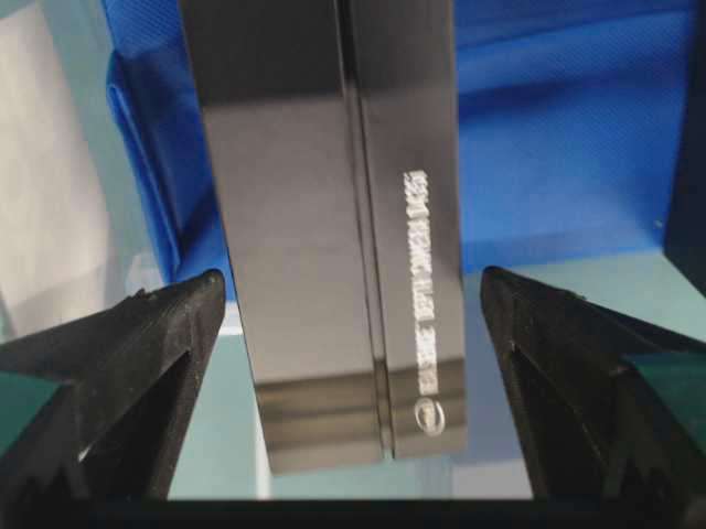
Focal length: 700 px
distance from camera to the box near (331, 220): 156 mm.
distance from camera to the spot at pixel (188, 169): 232 mm.
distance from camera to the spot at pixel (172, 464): 137 mm.
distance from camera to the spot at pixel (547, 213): 258 mm.
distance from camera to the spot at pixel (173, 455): 137 mm.
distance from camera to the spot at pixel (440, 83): 144 mm.
